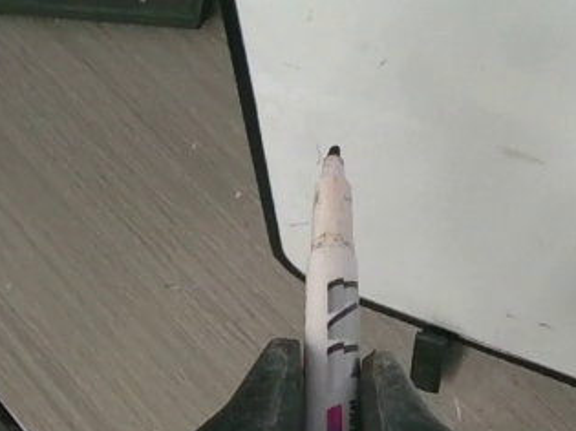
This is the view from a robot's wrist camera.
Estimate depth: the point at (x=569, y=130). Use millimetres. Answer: 218
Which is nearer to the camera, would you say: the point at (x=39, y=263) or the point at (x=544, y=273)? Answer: point at (x=544, y=273)
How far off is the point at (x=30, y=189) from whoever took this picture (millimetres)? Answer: 433
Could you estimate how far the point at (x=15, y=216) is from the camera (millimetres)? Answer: 434
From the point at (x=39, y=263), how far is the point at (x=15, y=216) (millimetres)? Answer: 30
